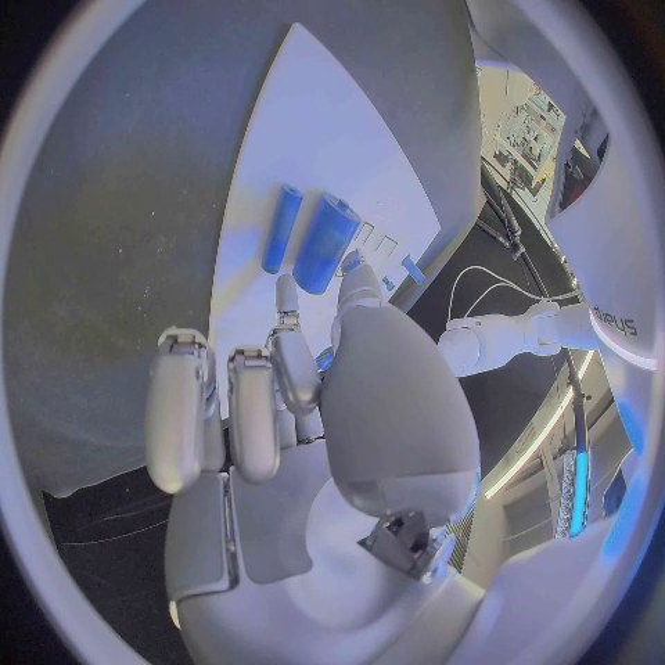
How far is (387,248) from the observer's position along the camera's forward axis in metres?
0.20

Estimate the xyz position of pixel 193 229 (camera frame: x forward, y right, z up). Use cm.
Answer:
(8.9, -7.9, 4.9)

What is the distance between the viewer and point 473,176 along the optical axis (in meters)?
0.26

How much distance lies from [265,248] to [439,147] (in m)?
0.23

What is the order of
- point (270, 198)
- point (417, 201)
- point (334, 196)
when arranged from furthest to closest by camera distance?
point (417, 201)
point (334, 196)
point (270, 198)

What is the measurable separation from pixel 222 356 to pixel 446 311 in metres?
0.77

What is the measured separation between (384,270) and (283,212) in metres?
0.21

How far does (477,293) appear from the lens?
0.58m

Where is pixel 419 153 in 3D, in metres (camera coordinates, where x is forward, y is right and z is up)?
(0.149, 0.099, 0.152)

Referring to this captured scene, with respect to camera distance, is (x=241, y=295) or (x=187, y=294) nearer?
(x=187, y=294)

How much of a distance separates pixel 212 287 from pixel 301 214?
7.9 cm

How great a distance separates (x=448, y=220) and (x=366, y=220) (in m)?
0.29

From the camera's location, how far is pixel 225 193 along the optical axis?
0.09 metres

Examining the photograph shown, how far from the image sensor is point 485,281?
56.2 centimetres

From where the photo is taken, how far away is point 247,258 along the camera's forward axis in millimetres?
125

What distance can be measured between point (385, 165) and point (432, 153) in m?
0.09

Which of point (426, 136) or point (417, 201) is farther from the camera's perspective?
point (417, 201)

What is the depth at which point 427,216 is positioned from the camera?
25.3 centimetres

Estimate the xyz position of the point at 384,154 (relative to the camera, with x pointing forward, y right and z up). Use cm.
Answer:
(12.8, 5.0, 12.2)

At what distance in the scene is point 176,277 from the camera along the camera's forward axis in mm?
99

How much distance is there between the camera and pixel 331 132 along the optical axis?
0.09 m

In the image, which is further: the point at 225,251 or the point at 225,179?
the point at 225,251

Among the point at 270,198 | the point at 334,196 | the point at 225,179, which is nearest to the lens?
the point at 225,179
